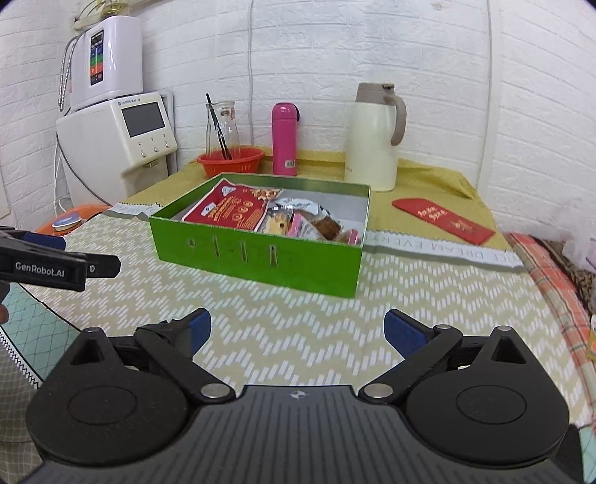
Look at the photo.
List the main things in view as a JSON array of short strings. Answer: ["open box", "snack packets", "flask", "large jug with a handle", "glass pitcher", "bowl", "red envelope", "white machine with a dark screen", "patterned tablecloth", "brick wall", "robot gripper"]
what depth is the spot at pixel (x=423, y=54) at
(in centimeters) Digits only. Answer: 53.9
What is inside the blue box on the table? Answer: The box is green; it holds packets.
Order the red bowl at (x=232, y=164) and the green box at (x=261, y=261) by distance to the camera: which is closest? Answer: green box
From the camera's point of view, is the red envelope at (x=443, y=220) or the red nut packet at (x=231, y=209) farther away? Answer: red envelope
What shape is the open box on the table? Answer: Rectangular
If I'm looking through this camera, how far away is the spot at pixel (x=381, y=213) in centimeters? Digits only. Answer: 52.1
